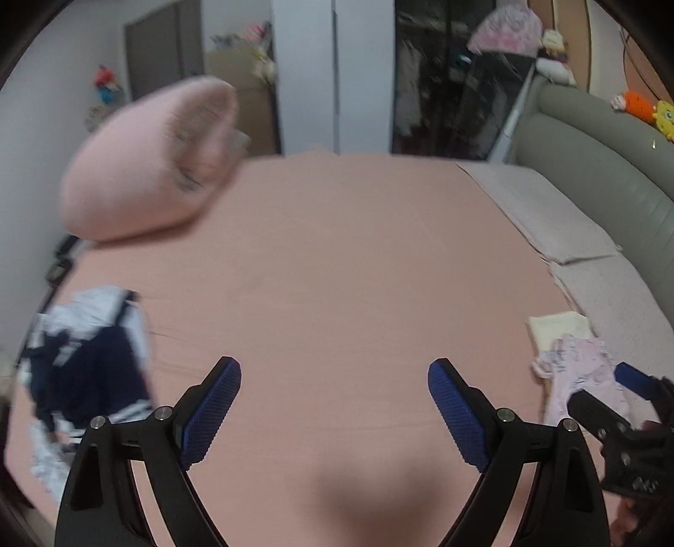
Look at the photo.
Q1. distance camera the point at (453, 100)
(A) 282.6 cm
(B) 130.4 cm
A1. B

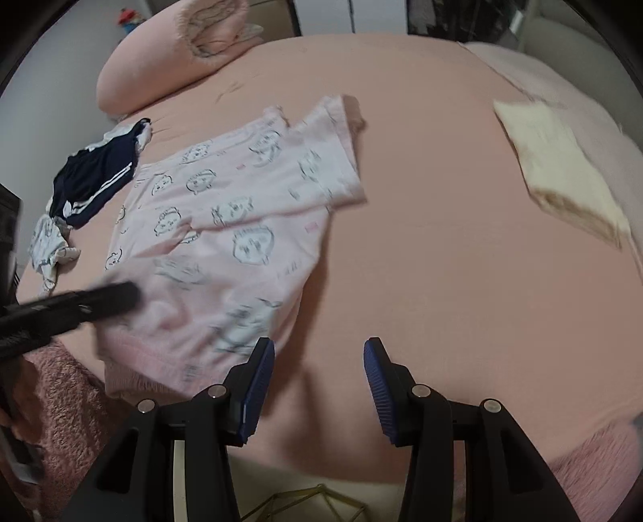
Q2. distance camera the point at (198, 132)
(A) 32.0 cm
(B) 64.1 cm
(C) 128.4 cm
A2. A

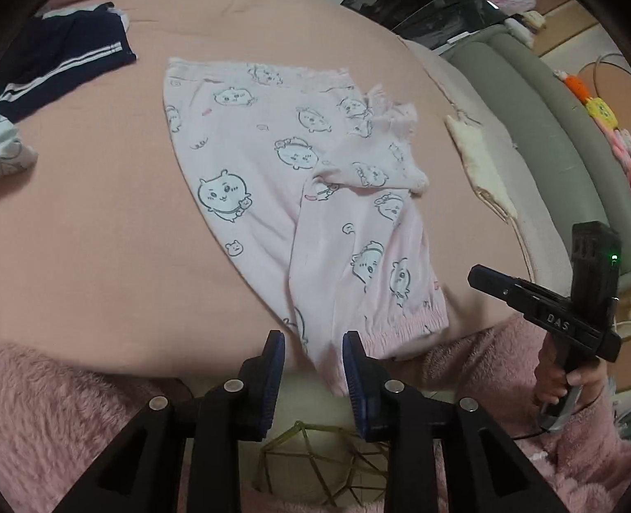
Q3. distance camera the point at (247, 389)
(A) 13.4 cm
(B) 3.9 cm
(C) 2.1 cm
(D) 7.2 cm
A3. D

